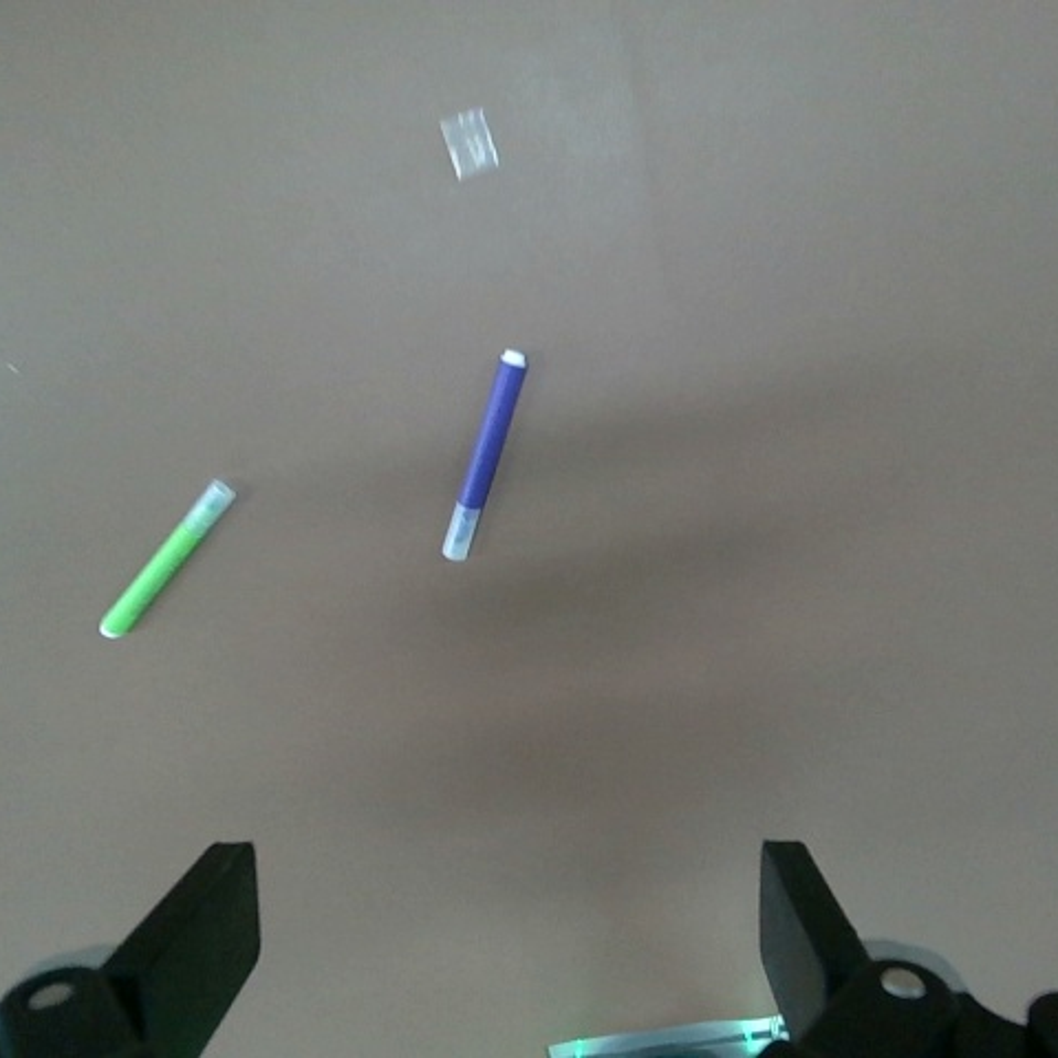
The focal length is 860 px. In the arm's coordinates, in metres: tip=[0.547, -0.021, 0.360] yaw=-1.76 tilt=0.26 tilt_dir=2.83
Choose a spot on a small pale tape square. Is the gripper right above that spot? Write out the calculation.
Small pale tape square: at (466, 131)
Spot straight below the gripper: (565, 432)
Offset right in the picture ≈ -0.052 m
Offset up in the picture ≈ 0.168 m
Picture right, in the arm's axes = (cos(yaw), sin(yaw)) = (cos(-1.76), sin(-1.76)) = (-0.188, -0.982)
Picture up, in the arm's axes = (-sin(yaw), cos(yaw)) = (0.982, -0.188)
Move = offset right * picture right + offset up * picture up = -0.052 * (-0.188, -0.982) + 0.168 * (0.982, -0.188) = (0.175, 0.019) m
Goal = tip + move = (0.547, -0.021) + (0.175, 0.019) = (0.722, -0.002) m
Distance to move = sqrt(0.175^2 + 0.019^2) = 0.176 m
Lined up (within 0.02 m)? 0.176 >= 0.02, so no
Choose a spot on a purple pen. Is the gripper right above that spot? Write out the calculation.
Purple pen: at (510, 373)
Spot straight below the gripper: (565, 432)
Offset right in the picture ≈ -0.031 m
Offset up in the picture ≈ 0.037 m
Picture right, in the arm's axes = (cos(yaw), sin(yaw)) = (cos(-1.76), sin(-1.76)) = (-0.188, -0.982)
Picture up, in the arm's axes = (-sin(yaw), cos(yaw)) = (0.982, -0.188)
Move = offset right * picture right + offset up * picture up = -0.031 * (-0.188, -0.982) + 0.037 * (0.982, -0.188) = (0.042, 0.023) m
Goal = tip + move = (0.547, -0.021) + (0.042, 0.023) = (0.589, 0.002) m
Distance to move = sqrt(0.042^2 + 0.023^2) = 0.048 m
Lined up (within 0.02 m)? 0.048 >= 0.02, so no
